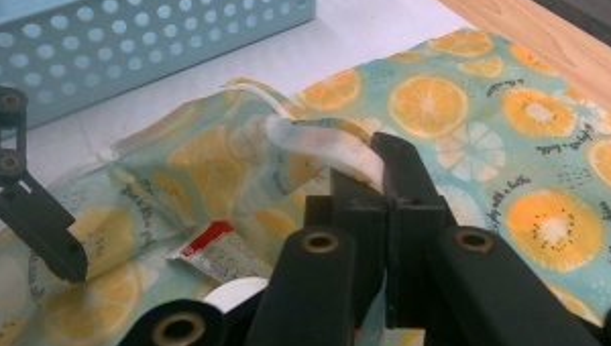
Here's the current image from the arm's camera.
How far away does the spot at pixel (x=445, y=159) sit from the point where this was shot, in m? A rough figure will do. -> I'd estimate 0.27 m.
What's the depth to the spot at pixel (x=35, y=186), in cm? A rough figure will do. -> 16 cm.
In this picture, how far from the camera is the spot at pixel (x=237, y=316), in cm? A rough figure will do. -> Somewhere near 7 cm.
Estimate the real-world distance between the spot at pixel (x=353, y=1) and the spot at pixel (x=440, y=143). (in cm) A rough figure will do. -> Estimated: 18 cm.
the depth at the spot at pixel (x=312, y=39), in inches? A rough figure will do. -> I'd say 14 in.
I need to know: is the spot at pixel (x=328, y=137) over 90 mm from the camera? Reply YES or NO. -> YES
